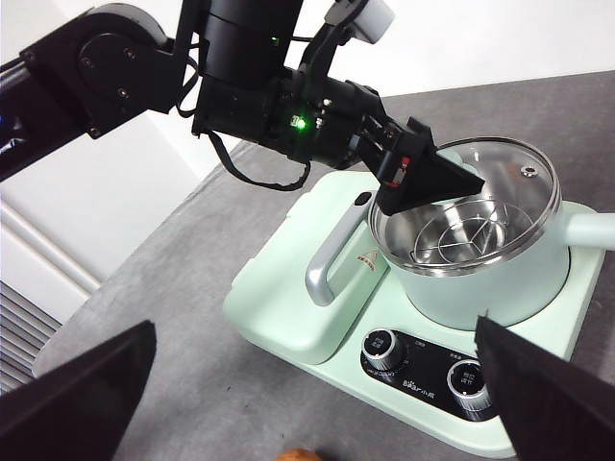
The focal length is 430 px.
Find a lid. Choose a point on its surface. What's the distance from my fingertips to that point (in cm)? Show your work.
Where the fingertips would meet: pixel (318, 333), depth ~ 12.3 cm
Lid: pixel (454, 237), depth ~ 39.8 cm
Ahead = object depth - fingertip depth = 39.8 - 12.3 = 27.5 cm
Right of the fingertips ~ 12.6 cm
Down from the fingertips ~ -2.2 cm
Total distance = sqrt(ahead**2 + right**2 + down**2) = sqrt(27.5**2 + 12.6**2 + (-2.2)**2) = 30.3 cm
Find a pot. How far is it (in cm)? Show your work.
Location: (483, 237)
Edges: (408, 296), (555, 175)
Size in the image = sqrt((555 - 408)**2 + (296 - 175)**2) = 190 px
True size ~ 15.8 cm
Depth = focal length * true size / size in the image = 430 * 15.8 / 190 = 35.8 cm
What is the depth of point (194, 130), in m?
0.31
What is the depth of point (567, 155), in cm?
54.3
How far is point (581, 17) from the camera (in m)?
0.59
